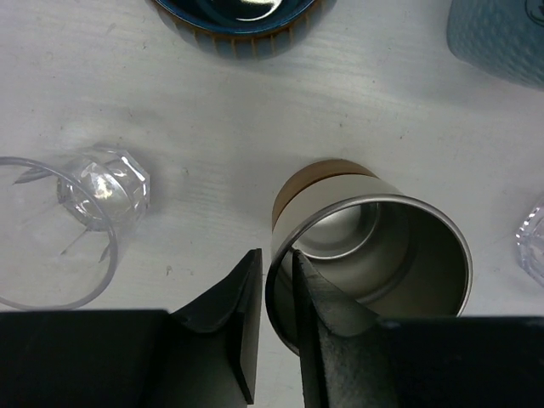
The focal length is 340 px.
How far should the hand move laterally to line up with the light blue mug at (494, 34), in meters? 0.086 meters right
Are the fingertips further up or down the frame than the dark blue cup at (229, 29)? down
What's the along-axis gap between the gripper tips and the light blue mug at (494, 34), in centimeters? roughly 5.4 centimeters
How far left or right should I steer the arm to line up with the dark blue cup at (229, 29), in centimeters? 1.5 centimeters left
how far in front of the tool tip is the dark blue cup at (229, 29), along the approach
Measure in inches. roughly 1.4 inches
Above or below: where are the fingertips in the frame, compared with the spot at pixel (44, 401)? above
